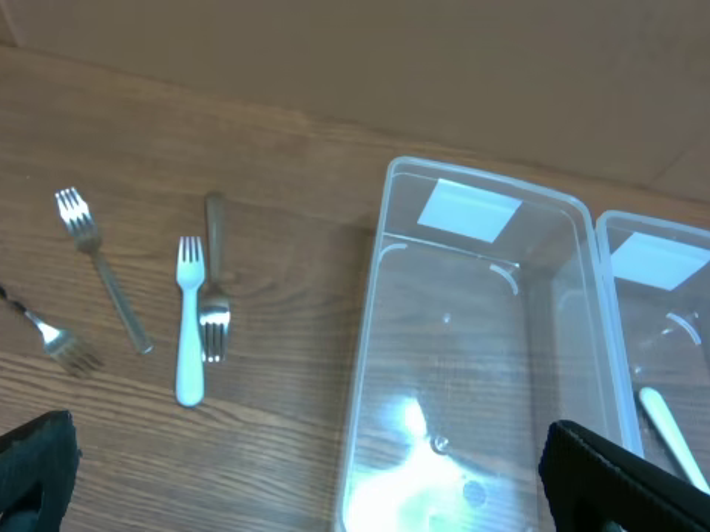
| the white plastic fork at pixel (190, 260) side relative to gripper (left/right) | left |
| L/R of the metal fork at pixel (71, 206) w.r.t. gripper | left |
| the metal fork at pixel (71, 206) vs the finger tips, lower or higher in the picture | higher |
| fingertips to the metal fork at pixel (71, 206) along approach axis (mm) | 367 |
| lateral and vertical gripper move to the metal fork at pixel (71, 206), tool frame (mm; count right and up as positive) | (-231, -77) |
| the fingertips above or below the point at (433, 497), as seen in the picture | above |
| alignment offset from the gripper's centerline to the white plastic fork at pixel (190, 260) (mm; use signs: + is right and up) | (-115, -120) |
